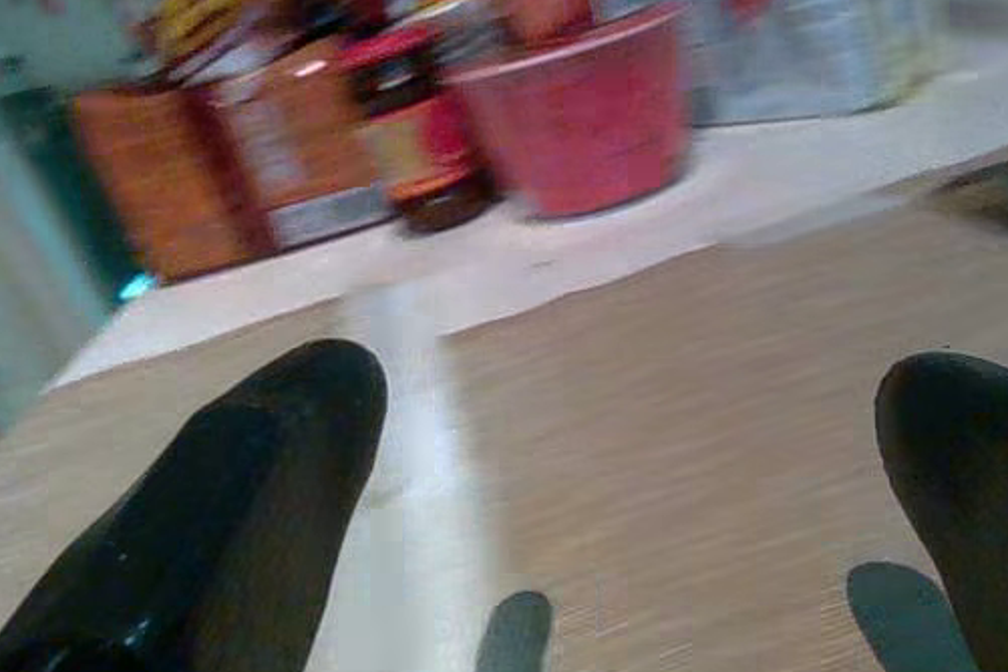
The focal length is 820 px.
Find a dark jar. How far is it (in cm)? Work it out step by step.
Pixel: (413, 135)
Endpoints: (378, 37), (448, 226)
Apparent span = sqrt((448 - 378)^2 + (226 - 37)^2) = 202 px
Actual span: about 10.6 cm
Distance from the camera = focal length * actual span / apparent span = 820 * 10.6 / 202 = 43.0 cm
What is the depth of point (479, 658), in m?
0.17
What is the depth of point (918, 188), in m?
0.32
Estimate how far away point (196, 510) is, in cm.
6.5
